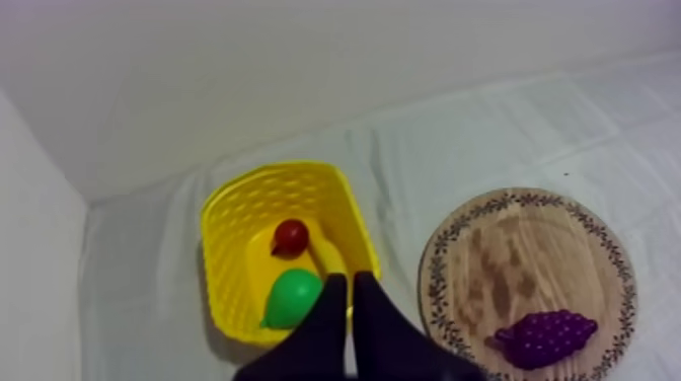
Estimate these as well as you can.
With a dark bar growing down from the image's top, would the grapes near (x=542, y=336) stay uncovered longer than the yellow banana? yes
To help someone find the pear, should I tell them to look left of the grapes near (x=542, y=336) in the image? yes
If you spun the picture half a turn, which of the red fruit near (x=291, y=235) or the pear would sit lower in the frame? the red fruit
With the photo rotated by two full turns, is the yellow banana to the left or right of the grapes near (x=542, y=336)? left
